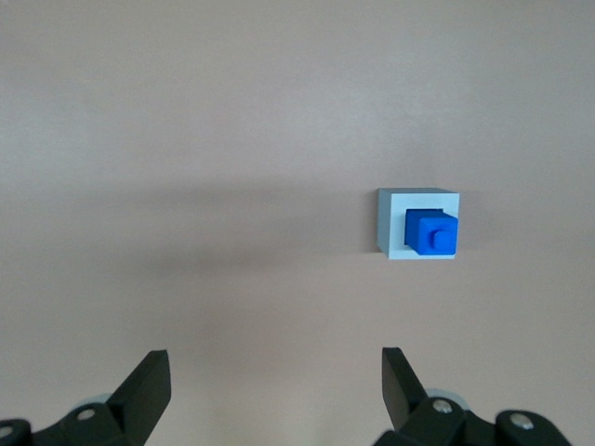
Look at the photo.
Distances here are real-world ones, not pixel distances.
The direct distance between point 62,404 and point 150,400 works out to 65.9 cm.
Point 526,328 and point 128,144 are 70.1 cm apart.
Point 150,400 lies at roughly 12.1 cm from the camera.
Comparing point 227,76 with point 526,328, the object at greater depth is point 526,328.
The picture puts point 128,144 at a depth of 52.8 cm.
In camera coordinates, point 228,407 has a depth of 61.6 cm.
